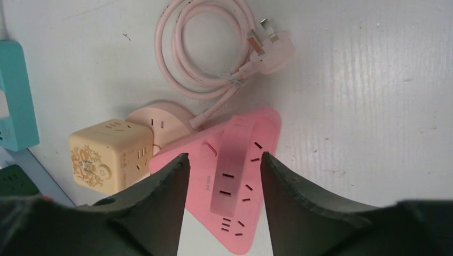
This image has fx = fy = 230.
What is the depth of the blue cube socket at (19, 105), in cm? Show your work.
True size: about 15.4 cm
Endpoints: (19, 45), (19, 150)
Apparent size = 150 - 45 = 105 px
Depth = focal length * true size / apparent size = 230 * 15.4 / 105 = 33.7 cm
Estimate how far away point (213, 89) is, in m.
0.255
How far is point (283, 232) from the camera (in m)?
0.089
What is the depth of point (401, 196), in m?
0.223
